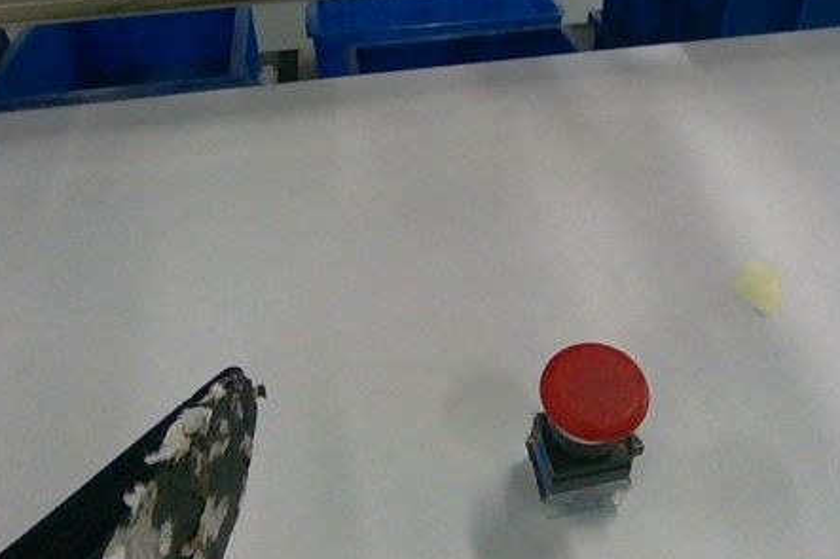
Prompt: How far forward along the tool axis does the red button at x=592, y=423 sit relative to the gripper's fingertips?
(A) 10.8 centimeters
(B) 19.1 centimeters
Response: A

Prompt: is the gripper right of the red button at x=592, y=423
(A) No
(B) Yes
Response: A

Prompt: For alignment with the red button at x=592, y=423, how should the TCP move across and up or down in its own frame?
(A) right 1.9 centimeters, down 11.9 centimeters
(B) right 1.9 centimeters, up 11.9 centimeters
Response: A

